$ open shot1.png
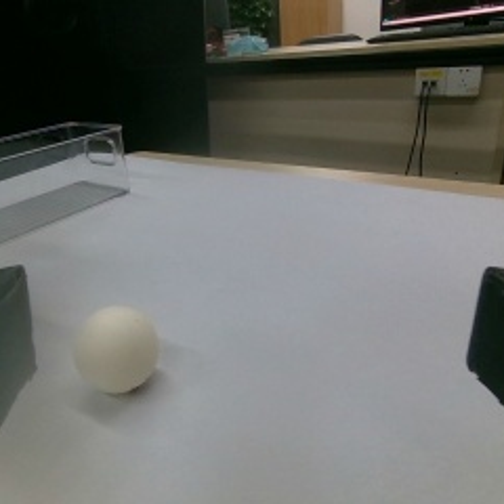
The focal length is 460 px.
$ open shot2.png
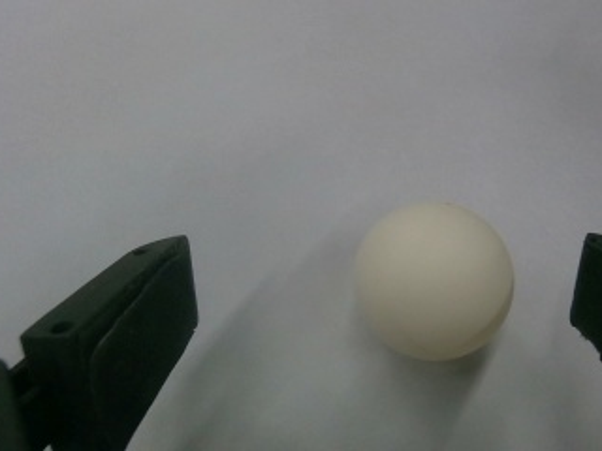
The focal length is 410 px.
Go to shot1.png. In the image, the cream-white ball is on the left.
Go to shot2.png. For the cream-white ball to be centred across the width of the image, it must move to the left.
